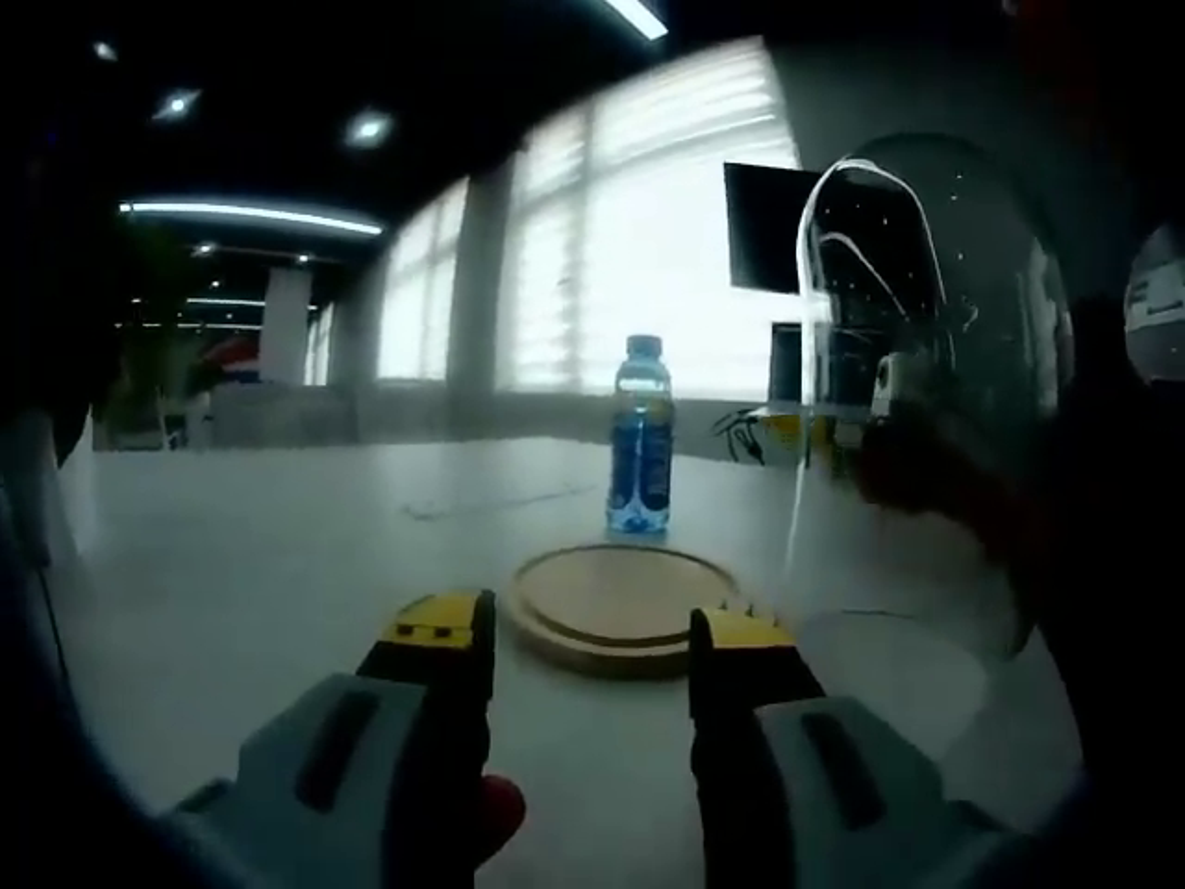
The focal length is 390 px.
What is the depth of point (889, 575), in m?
0.268
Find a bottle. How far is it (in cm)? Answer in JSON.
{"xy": [643, 412], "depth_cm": 40.1}
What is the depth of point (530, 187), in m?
2.248
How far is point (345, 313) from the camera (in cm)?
438.8
